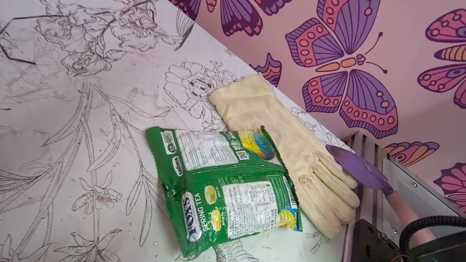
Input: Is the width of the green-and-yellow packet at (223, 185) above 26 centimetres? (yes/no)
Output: No
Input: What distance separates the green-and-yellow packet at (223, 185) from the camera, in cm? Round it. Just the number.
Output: 24
